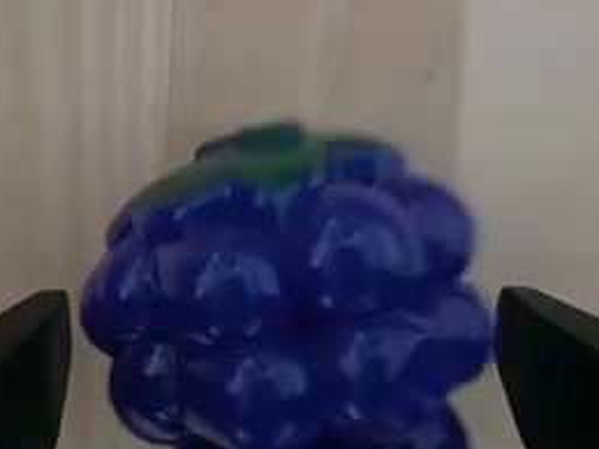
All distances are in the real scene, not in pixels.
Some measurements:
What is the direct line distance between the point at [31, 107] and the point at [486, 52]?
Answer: 3.0 in.
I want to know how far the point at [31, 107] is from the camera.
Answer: 4.6 in.
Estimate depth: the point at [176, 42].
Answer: 4.7 in.
